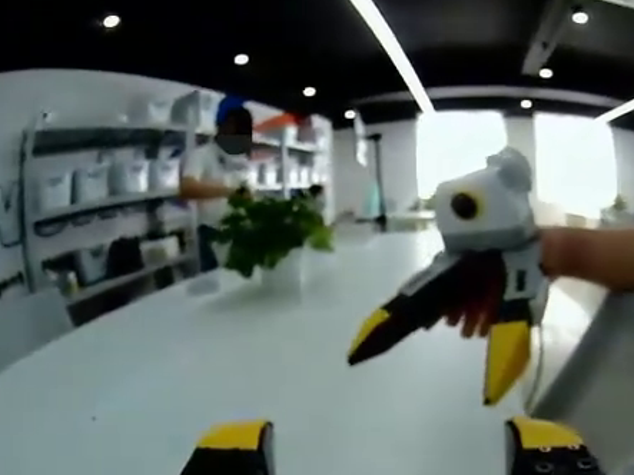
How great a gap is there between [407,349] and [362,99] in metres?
4.844

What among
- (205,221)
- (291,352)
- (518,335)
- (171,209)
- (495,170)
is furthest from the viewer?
(171,209)

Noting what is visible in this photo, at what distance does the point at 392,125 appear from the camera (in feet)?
16.946

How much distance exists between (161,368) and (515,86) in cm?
493.0

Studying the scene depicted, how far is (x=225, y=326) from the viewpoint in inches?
26.32

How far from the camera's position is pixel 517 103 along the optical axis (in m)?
4.030

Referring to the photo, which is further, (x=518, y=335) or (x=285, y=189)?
(x=285, y=189)

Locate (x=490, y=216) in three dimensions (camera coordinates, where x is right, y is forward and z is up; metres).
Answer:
(0.123, 0.195, 0.018)

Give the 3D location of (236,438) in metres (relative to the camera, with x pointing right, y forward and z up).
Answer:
(-0.031, 0.085, -0.065)

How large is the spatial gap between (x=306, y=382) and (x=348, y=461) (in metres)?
0.169

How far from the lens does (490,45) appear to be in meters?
2.901

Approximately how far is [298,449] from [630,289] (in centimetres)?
39.0

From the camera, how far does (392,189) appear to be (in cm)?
521.4

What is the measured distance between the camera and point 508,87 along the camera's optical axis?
11.492ft

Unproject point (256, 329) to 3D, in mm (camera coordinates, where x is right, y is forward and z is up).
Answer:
(-136, 634, -194)

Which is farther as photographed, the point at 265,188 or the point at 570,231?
the point at 265,188

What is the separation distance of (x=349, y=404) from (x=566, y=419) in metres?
0.269

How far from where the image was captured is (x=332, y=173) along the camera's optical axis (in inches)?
208.07

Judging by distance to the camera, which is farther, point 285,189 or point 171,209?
point 285,189

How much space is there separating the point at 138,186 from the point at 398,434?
7.436 feet

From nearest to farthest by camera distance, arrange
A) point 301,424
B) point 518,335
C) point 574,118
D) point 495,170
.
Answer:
point 518,335 → point 495,170 → point 301,424 → point 574,118

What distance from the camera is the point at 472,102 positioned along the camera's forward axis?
441.2 cm

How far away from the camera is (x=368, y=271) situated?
1.029m
